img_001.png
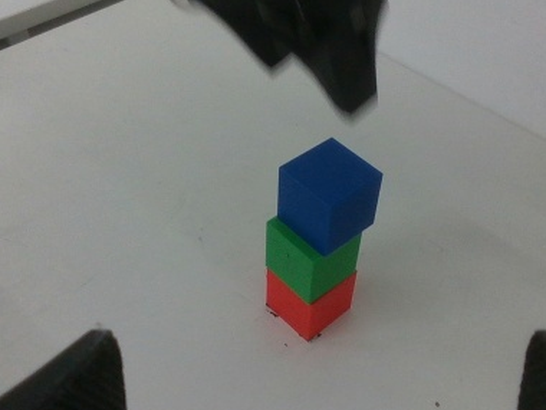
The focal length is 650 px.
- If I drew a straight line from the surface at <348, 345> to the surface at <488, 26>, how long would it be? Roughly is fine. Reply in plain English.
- approx 37 cm
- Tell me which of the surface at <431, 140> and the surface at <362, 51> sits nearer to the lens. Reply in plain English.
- Looks like the surface at <362, 51>.
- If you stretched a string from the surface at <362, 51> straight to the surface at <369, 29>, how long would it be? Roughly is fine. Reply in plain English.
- Looks like 1 cm.
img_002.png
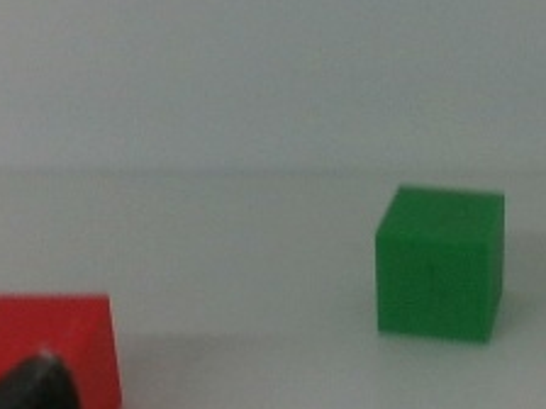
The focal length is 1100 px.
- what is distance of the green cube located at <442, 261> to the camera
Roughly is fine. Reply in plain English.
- The camera is 47 cm from the green cube located at <442, 261>.
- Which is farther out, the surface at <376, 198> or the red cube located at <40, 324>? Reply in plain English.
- The more distant is the surface at <376, 198>.
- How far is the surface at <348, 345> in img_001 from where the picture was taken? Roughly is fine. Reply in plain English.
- The surface at <348, 345> in img_001 sits about 51 cm away.
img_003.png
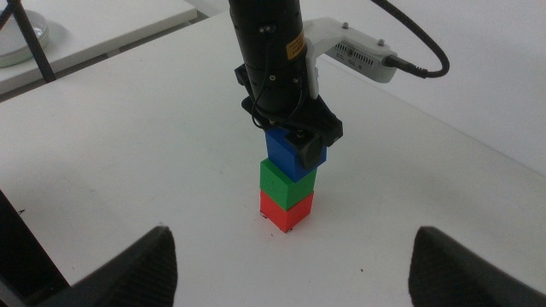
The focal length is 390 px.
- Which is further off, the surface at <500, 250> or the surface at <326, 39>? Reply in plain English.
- That's the surface at <500, 250>.
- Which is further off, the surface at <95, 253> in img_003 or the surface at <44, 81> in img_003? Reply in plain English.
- The more distant is the surface at <44, 81> in img_003.
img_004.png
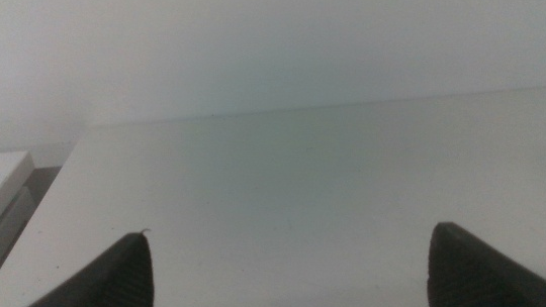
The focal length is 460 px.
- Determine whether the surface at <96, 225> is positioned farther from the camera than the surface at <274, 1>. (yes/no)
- No.
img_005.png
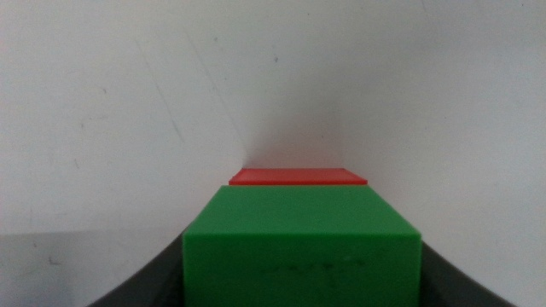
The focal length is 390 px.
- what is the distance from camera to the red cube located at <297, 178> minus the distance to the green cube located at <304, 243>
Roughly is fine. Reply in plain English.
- 8 cm.
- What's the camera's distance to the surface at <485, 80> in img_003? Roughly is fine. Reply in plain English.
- Its depth is about 59 cm.
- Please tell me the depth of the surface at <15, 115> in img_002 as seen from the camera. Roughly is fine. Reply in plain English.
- Approximately 67 cm.
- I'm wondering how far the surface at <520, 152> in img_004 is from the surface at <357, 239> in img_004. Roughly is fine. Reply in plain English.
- They're about 25 cm apart.
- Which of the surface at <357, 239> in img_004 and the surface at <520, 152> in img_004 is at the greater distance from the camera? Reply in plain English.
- The surface at <520, 152> in img_004, it's more distant.
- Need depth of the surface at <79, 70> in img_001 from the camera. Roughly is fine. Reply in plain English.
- I'd estimate 74 cm.
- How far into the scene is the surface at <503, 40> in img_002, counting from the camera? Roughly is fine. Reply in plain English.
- Approximately 61 cm.
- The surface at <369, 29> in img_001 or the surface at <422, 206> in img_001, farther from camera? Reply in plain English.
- That's the surface at <422, 206> in img_001.
